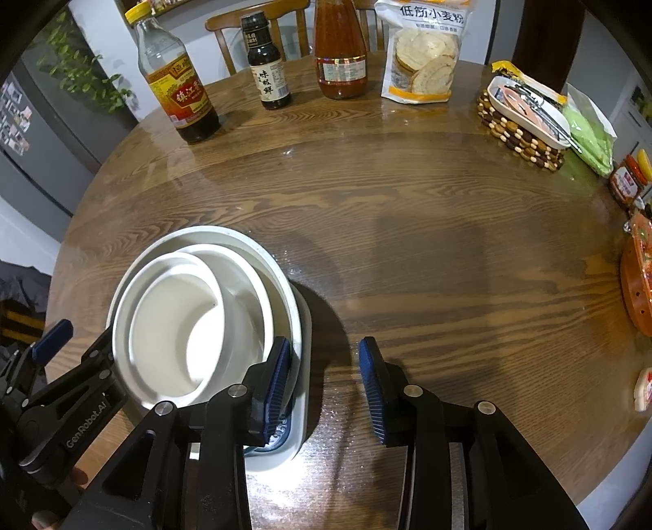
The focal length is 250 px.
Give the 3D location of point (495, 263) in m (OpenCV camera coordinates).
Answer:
(0.150, -0.013, 0.182)

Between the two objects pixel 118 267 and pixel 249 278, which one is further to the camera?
pixel 118 267

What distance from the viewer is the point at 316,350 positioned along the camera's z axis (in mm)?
176

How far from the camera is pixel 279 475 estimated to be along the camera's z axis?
142 mm

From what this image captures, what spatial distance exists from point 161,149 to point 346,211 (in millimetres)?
337

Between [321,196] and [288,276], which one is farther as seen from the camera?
[321,196]

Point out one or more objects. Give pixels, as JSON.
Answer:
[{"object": "beaded tray", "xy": [522, 142]}]

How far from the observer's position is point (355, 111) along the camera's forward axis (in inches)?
10.76

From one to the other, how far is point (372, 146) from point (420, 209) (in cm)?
9.7

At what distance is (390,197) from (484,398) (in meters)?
0.19

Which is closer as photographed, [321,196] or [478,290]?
[478,290]

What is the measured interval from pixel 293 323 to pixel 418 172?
0.20 m

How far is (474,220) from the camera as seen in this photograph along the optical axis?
0.20m

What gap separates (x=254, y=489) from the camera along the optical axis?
138 mm

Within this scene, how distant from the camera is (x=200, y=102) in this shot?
239 mm

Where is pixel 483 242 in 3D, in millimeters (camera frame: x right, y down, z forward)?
(143, -32, 190)

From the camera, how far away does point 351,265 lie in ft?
0.65

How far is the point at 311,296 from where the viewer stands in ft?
0.63
